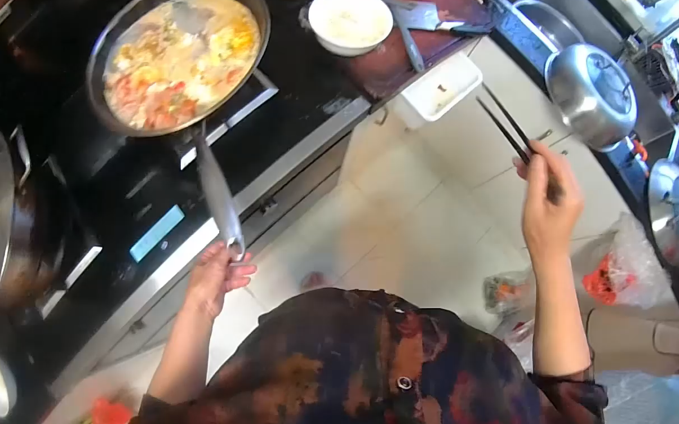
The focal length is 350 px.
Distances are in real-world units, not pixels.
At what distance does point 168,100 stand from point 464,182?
1.186m

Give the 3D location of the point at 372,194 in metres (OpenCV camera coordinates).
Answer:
(0.128, -0.066, 1.338)

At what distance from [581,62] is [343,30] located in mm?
558

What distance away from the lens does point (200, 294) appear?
43.5 centimetres

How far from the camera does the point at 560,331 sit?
31.3 centimetres

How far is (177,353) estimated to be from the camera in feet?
1.280

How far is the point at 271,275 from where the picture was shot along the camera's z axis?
1.255 meters

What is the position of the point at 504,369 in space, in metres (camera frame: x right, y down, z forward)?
(0.150, 0.145, 0.268)

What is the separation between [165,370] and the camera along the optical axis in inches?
14.80

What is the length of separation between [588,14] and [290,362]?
124.0 centimetres

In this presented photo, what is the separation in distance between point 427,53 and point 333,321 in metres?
0.545

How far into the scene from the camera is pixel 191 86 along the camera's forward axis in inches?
19.38

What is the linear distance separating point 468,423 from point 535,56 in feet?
2.656

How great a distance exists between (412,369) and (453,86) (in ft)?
2.378

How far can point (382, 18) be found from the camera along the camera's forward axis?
0.571 metres

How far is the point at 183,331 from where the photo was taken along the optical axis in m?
0.406

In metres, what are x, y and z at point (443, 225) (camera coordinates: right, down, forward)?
(0.412, 0.051, 1.339)

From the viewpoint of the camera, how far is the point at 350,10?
566 millimetres
